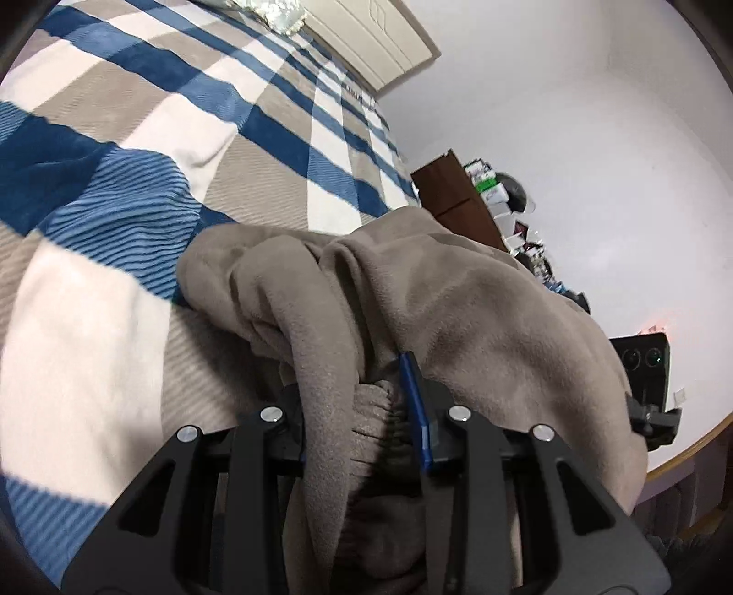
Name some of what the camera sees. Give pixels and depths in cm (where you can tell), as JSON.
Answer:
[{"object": "checked blanket", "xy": [151, 220], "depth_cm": 20.6}, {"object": "grey-brown fleece sweatshirt", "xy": [458, 302]}, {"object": "brown cabinet", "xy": [454, 197], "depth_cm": 127.5}]

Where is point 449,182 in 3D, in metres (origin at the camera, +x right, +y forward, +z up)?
(0.434, 1.316, 0.581)

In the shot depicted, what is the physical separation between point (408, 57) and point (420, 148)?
2.559 ft

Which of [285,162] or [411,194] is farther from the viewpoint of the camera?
[411,194]

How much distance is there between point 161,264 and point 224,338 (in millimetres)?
90

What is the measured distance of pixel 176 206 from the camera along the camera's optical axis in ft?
0.776

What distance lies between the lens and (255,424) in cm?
7.0

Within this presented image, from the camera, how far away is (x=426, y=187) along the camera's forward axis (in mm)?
1404

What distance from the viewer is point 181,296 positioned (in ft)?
0.679

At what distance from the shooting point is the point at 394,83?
1.448 meters

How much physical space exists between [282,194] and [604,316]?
1456 mm

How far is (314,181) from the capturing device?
1.605ft

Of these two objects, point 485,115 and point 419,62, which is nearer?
point 419,62

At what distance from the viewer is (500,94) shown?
149.3 centimetres

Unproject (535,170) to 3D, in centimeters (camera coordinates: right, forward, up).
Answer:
(106.6, 139.5, 77.8)

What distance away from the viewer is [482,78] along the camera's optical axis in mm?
1397

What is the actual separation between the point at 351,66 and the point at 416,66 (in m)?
0.425

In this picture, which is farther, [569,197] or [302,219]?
[569,197]
